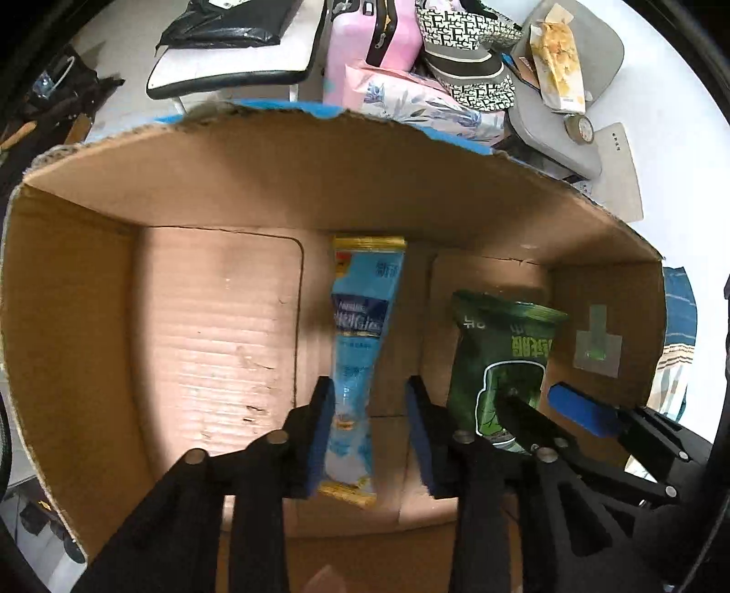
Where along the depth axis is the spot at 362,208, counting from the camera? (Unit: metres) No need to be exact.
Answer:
From the lens, the spot at 362,208 is about 0.12 metres away.
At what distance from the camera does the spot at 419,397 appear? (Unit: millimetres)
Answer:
The estimated depth of the spot at 419,397 from the camera is 102 millimetres.
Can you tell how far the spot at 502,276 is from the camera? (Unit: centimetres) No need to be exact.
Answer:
The spot at 502,276 sits 19 centimetres from the camera.
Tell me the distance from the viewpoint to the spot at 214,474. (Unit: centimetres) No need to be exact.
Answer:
The depth of the spot at 214,474 is 6 centimetres.
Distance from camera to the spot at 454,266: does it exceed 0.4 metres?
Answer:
no
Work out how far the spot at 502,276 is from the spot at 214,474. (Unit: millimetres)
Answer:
The distance separating the spot at 502,276 and the spot at 214,474 is roughly 205 millimetres.
